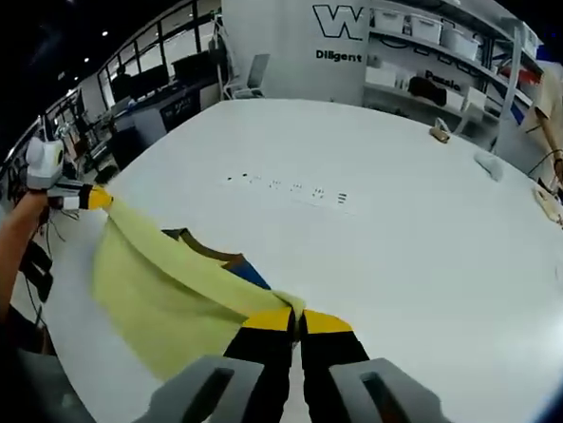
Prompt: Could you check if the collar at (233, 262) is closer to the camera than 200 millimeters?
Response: no

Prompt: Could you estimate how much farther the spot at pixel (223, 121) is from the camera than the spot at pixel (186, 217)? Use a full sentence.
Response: The depth of the spot at pixel (223, 121) minus the depth of the spot at pixel (186, 217) comes out to 326 millimeters.

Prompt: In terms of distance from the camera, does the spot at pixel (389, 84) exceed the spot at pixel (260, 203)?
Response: yes

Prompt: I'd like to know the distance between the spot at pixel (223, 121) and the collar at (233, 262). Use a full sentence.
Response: The distance of the spot at pixel (223, 121) from the collar at (233, 262) is about 589 millimeters.

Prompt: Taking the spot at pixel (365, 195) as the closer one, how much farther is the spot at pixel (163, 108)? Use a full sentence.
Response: The depth offset of the spot at pixel (163, 108) relative to the spot at pixel (365, 195) is 1247 millimeters.

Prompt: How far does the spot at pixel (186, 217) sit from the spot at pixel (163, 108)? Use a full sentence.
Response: From the spot at pixel (163, 108) to the spot at pixel (186, 217) it is 1937 millimeters.

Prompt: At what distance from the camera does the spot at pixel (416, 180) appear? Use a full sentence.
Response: Measured from the camera, the spot at pixel (416, 180) is 365 millimeters away.

